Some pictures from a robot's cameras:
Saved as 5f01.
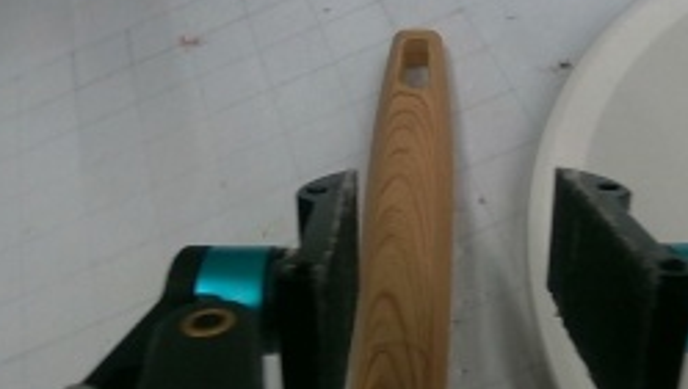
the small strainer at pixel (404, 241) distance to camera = 0.144 metres
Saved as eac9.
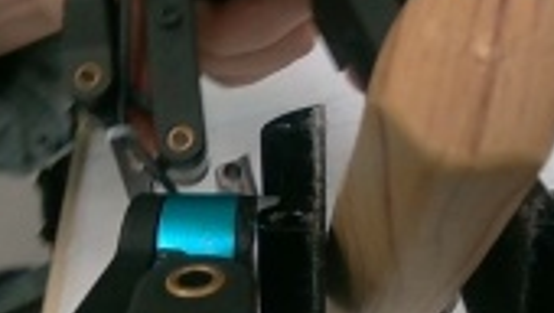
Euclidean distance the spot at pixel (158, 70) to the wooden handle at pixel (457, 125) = 0.096 metres
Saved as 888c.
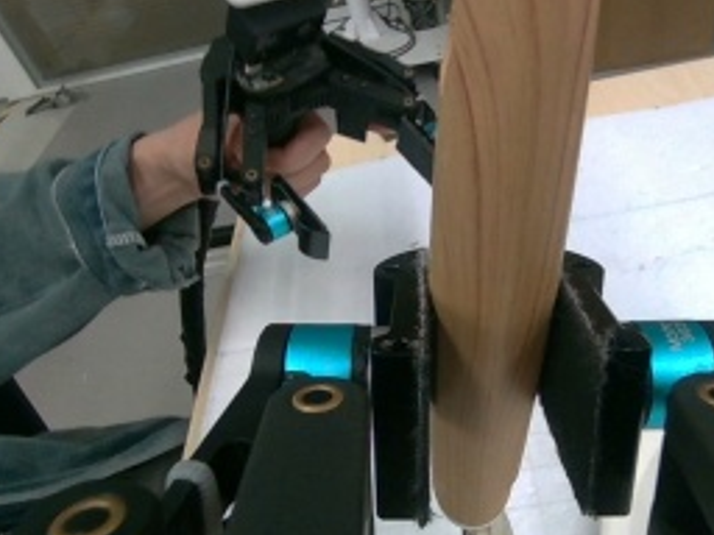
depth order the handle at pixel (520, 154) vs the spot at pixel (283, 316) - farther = the spot at pixel (283, 316)
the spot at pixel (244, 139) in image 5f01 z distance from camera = 0.203 metres
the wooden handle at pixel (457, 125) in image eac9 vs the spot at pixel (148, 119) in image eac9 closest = the wooden handle at pixel (457, 125) in image eac9
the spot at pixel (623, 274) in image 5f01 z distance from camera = 0.074 metres
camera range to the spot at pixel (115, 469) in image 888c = 0.443 metres
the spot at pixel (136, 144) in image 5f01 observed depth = 0.215 metres
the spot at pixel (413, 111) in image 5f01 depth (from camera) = 0.168 metres
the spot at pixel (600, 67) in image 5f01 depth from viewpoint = 0.165 metres
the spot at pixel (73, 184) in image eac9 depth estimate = 0.339 metres
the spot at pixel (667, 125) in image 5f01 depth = 0.151 metres
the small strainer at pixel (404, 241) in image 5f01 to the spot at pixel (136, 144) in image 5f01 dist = 0.115 metres
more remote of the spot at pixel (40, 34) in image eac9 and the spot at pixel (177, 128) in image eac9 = the spot at pixel (40, 34) in image eac9
